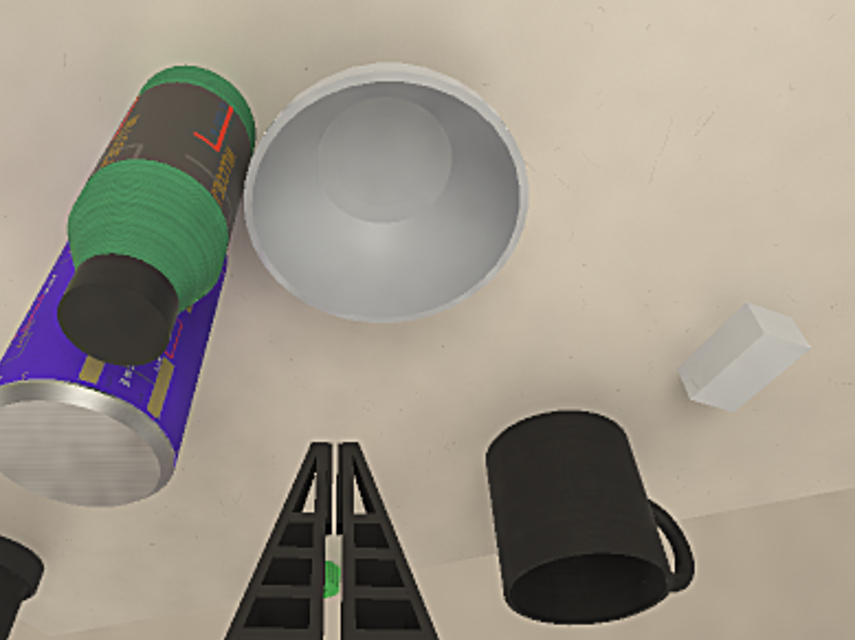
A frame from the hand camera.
The gripper tips — how far from the bowl at <385, 194>? Tell me briefly.
Around 0.153 m, I'd say.

How much more must the gripper move forward for its fingers to be level with the can at <89, 405>? Tell me briefly.
About 0.036 m along the axis.

Is the gripper pointing at the can at <89, 405> tightly enough, meaning within 0.05 m? Return a boolean.
false

Would the gripper have to move left or right to meet the mug at <579, 509>? Tell me briefly.
Right, as far as I can tell.

is it lined up with the bottle at <157, 216> within 0.03 m or not
Return a boolean.
false

Horizontal alignment with the block at <741, 357> requires moving which way, left or right? Answer in a sentence.
It's right for the block at <741, 357>.

Need the left-right offset of the spot at pixel <614, 412> wrt the fingertips. Tell me briefly.
Estimate: 0.155 m to the right.

